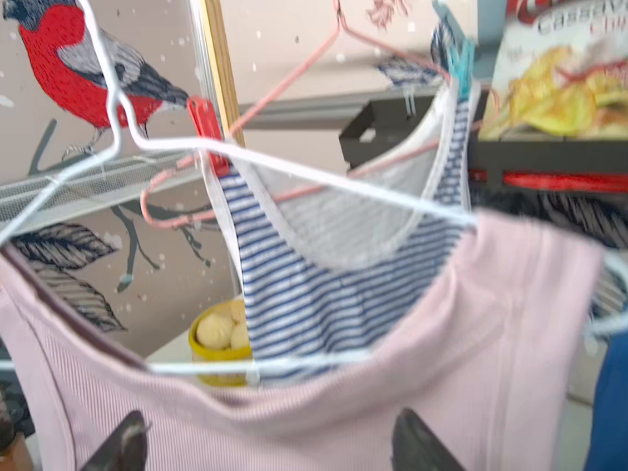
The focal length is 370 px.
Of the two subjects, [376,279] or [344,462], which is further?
[376,279]

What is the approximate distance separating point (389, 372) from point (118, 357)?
5.23 inches

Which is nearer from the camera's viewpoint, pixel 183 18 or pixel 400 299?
pixel 400 299

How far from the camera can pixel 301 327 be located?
0.333 metres

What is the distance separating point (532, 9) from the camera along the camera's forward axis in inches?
17.91

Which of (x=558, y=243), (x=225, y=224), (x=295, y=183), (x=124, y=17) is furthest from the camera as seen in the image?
(x=124, y=17)

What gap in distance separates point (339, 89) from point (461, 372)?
62.2 cm

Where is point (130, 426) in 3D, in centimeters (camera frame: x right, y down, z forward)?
(-4.3, 4.2, 8.5)

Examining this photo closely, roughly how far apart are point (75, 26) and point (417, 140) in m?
0.612

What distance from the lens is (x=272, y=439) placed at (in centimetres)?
18.3

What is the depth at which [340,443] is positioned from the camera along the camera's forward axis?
183 mm

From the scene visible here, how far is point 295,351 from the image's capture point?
33.3 centimetres

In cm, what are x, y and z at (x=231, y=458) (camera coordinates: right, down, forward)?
(-4.3, 10.4, 18.9)

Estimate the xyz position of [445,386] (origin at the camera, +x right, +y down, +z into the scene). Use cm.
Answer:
(4.9, 5.4, 15.5)

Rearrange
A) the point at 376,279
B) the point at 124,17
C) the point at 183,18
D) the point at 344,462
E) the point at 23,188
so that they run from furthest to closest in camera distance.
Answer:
the point at 183,18 > the point at 124,17 > the point at 23,188 > the point at 376,279 > the point at 344,462

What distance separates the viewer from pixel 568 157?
0.393m

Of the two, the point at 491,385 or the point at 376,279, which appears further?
the point at 376,279

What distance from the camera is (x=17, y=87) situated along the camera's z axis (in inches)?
21.22

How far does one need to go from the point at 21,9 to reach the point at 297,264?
610mm

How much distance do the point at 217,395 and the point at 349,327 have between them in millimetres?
203

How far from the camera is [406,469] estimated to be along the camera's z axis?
96 mm

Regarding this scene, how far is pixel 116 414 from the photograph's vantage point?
0.189m
